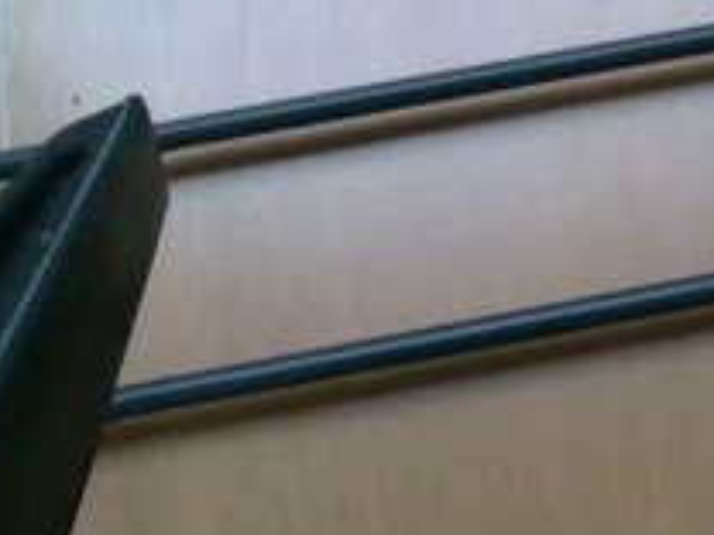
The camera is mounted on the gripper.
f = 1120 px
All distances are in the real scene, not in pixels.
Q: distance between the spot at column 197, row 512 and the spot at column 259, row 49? 0.281 m
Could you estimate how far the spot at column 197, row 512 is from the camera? 0.649 m
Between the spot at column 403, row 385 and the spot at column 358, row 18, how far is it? 0.234 m
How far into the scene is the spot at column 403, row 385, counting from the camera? 0.659 m
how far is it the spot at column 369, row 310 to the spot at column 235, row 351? 0.080 m
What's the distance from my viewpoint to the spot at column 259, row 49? 0.712 m
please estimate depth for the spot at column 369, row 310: 0.657 m
